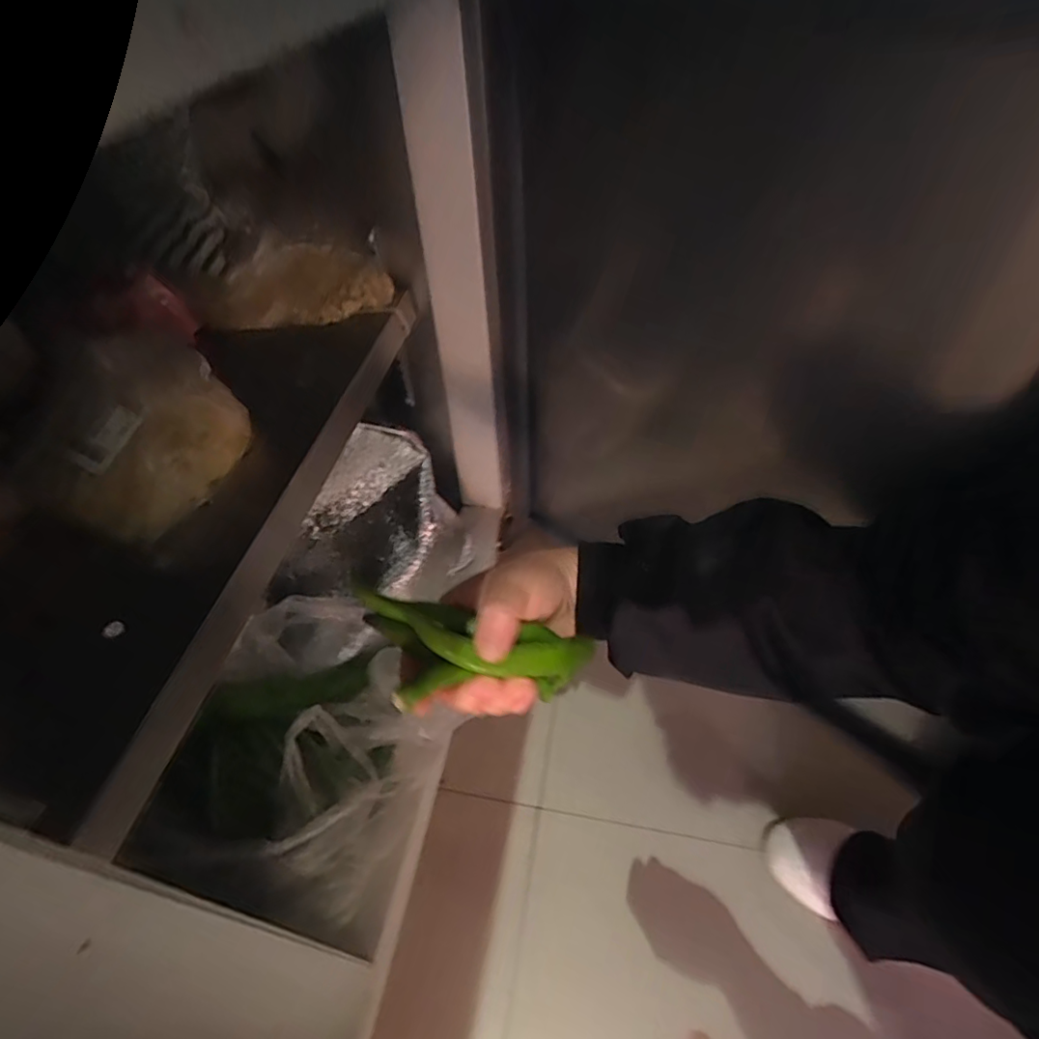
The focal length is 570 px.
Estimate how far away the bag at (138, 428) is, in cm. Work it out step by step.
Endpoints: (47, 397), (233, 471)
Physical size: about 12.1 cm
Size in the image = sqrt((233 - 47)^2 + (471 - 397)^2) = 200 px
Distance from the camera = focal length * physical size / size in the image = 570 * 12.1 / 200 = 34.5 cm
